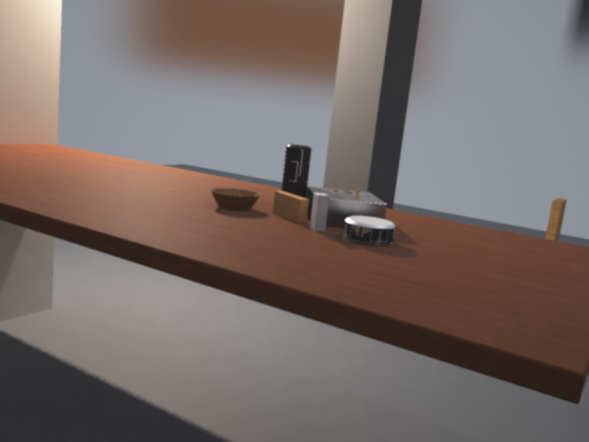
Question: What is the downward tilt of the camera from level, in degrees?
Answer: about 11 deg

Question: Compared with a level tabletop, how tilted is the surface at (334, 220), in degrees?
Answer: about 90 deg

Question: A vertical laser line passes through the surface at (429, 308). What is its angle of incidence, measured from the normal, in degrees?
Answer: about 0 deg

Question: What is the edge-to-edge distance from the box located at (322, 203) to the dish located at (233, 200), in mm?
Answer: about 146 mm

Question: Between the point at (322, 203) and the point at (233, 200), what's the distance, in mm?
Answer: about 194 mm

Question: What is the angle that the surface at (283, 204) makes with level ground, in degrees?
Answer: about 90 deg

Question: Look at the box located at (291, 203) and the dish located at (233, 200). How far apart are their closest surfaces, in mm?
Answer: about 29 mm

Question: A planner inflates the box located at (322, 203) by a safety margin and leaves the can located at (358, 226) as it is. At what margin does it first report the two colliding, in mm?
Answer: about 39 mm

